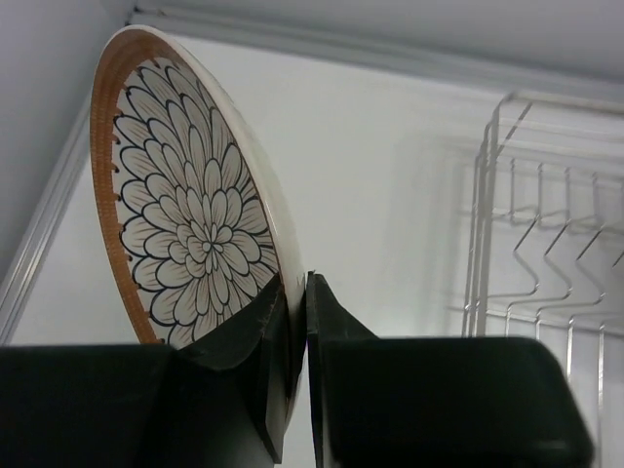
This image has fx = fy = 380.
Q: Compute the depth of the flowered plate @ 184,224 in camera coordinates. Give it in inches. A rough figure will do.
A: Close to 8 inches.
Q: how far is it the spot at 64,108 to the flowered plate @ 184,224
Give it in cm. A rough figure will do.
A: Somewhere around 50 centimeters.
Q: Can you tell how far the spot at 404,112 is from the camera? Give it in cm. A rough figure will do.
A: 47 centimeters from the camera.
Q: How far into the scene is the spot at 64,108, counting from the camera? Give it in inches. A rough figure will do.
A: The camera is 22 inches from the spot at 64,108.
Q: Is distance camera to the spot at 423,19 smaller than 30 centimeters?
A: No
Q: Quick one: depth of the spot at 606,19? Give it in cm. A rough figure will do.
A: Maybe 43 centimeters.
